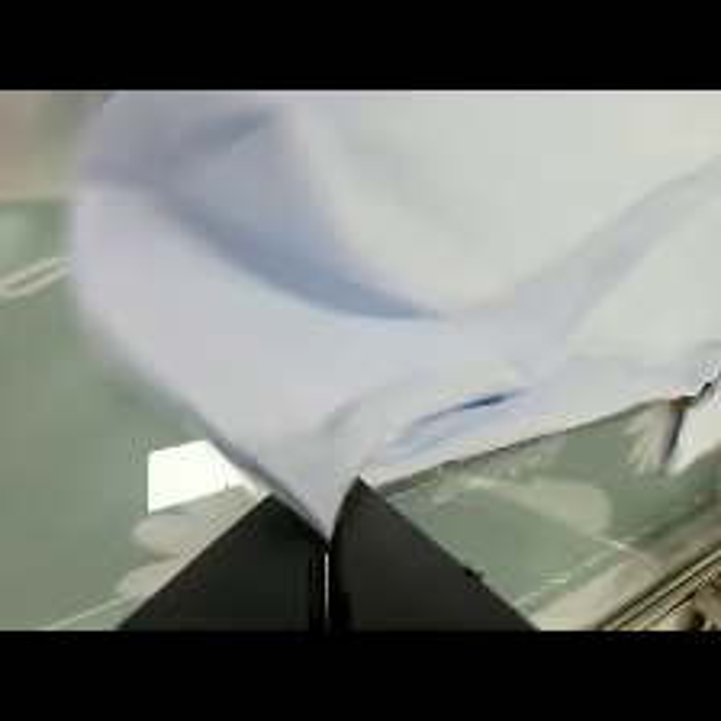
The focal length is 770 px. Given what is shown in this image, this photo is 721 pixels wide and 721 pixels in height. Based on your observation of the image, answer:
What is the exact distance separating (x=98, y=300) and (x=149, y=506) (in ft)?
0.250

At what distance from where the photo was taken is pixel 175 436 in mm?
251

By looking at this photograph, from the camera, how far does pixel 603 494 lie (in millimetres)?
471

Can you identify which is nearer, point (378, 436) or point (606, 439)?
point (378, 436)

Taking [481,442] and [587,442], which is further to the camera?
[587,442]

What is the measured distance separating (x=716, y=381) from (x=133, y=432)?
400mm

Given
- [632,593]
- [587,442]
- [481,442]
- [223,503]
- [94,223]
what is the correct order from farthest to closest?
[632,593] > [587,442] > [481,442] > [223,503] > [94,223]

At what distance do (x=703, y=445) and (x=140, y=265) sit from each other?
45.4 centimetres

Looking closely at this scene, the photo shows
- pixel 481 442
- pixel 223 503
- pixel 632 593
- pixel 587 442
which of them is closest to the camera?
pixel 223 503

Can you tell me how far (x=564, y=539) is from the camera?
459 mm

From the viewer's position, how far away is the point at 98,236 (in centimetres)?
20.9

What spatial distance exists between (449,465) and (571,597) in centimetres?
19.7

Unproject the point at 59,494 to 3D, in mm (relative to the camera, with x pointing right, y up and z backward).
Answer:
(-83, -37, -233)

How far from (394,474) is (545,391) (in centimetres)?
10.0

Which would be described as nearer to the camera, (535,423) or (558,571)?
(535,423)

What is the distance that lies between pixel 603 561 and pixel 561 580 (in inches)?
1.81

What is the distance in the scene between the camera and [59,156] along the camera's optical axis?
0.191 metres

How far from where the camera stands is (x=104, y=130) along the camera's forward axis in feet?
0.641

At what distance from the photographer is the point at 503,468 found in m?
0.386

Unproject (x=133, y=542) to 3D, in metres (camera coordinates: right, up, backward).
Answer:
(-0.067, -0.057, -0.258)

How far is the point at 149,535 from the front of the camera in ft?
0.857

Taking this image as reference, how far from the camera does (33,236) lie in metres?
0.196

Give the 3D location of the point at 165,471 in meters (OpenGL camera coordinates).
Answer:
(-0.056, -0.032, -0.254)
